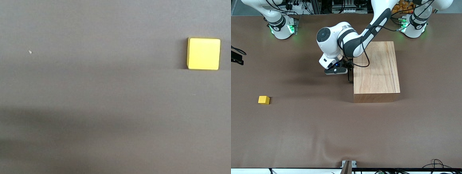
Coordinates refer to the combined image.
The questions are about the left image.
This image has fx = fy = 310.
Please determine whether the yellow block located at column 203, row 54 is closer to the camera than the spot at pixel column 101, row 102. yep
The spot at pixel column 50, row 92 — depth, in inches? 23.8 in
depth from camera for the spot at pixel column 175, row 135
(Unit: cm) 58.0 cm
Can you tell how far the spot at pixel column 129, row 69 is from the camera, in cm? 57.1 cm
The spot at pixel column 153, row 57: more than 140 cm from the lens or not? nope
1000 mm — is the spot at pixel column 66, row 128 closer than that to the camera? yep
